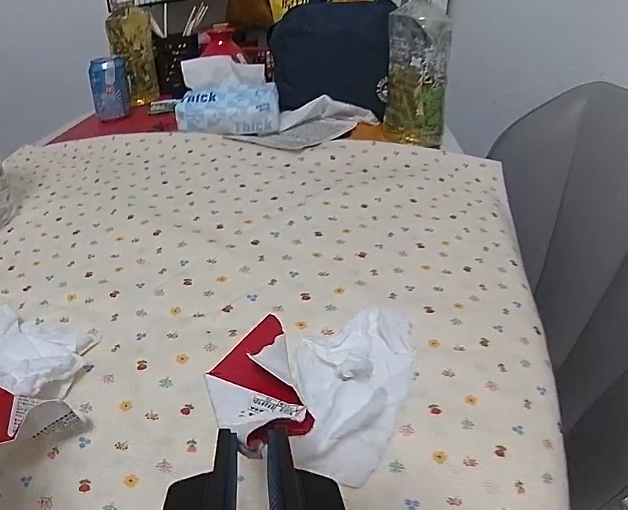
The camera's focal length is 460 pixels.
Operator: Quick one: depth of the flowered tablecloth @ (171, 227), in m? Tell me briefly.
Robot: The camera is 0.40 meters from the flowered tablecloth @ (171, 227).
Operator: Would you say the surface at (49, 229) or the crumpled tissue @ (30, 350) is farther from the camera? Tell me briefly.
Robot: The surface at (49, 229), I'd say.
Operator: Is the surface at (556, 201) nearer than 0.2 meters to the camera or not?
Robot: No
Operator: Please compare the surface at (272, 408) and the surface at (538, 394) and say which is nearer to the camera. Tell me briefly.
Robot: The nearer one is the surface at (272, 408).
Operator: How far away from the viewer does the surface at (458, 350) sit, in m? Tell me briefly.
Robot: The surface at (458, 350) sits about 0.29 meters away.
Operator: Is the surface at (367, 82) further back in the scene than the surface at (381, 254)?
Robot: Yes
